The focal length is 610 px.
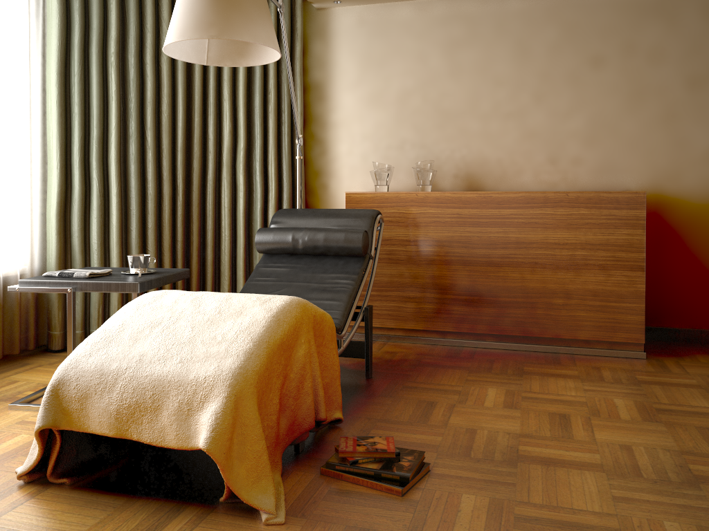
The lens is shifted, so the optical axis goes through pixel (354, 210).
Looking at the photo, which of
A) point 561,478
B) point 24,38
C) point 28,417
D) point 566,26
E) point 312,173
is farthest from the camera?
point 312,173

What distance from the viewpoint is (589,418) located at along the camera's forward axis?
2.36 metres

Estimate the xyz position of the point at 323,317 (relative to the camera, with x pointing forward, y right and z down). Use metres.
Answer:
(2.27, -0.11, 0.40)

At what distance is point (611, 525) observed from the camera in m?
1.58

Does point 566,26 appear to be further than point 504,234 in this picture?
Yes

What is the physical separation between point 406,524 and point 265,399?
0.51m

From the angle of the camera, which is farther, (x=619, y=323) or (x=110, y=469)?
(x=619, y=323)

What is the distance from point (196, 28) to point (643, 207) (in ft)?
8.00

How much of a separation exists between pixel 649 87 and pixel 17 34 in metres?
3.56

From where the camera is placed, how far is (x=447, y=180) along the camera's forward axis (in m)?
3.98

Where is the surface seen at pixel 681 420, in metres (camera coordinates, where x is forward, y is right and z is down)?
(2.35, 1.26, 0.81)

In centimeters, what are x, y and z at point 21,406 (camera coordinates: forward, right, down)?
(244, -133, 78)

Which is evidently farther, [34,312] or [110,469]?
[34,312]

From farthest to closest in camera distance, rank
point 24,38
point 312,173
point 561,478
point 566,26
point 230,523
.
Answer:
point 312,173 → point 566,26 → point 24,38 → point 561,478 → point 230,523

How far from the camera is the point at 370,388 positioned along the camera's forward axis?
2.73 meters

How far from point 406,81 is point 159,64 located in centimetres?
156

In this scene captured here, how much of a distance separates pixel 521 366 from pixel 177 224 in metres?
2.12

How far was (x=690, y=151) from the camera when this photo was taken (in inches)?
141

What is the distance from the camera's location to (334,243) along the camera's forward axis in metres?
2.93

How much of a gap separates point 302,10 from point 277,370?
9.28 feet

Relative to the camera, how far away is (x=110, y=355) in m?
1.79

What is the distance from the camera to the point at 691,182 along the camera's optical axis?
11.7 feet

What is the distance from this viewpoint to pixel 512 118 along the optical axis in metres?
3.86
